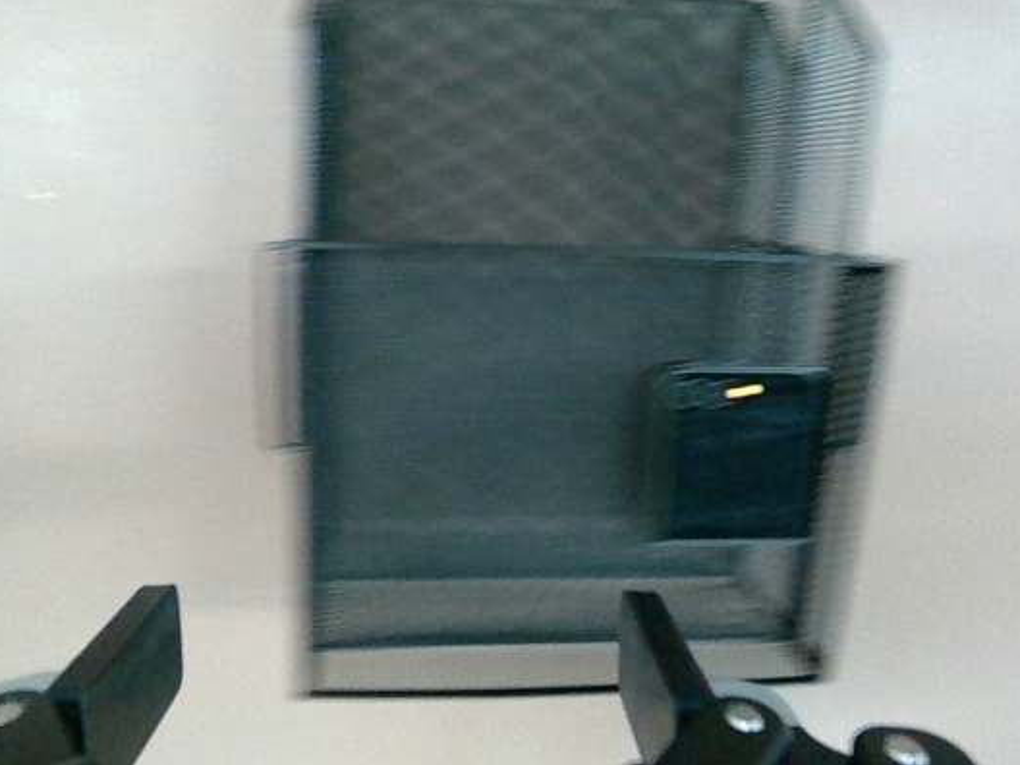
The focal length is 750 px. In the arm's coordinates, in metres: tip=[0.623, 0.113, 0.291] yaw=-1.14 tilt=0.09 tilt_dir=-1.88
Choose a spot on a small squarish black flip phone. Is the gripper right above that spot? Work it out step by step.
Small squarish black flip phone: at (740, 453)
Where the gripper would land: (400, 352)
Error right in the image ~ 0.152 m
Error up in the image ~ -0.025 m
Image right, in the arm's axes = (cos(yaw), sin(yaw)) = (cos(-1.14), sin(-1.14)) = (0.418, -0.909)
Image up, in the arm's axes = (-sin(yaw), cos(yaw)) = (0.909, 0.418)
Move = error right * image right + error up * image up = 0.152 * (0.418, -0.909) + (-0.025) * (0.909, 0.418) = (0.041, -0.149) m
Target = tip + move = (0.623, 0.113) + (0.041, -0.149) = (0.664, -0.036) m
Length of the move = sqrt(0.041**2 + (-0.149)**2) = 0.155 m
Lined up (within 0.02 m)? 0.155 >= 0.02, so no
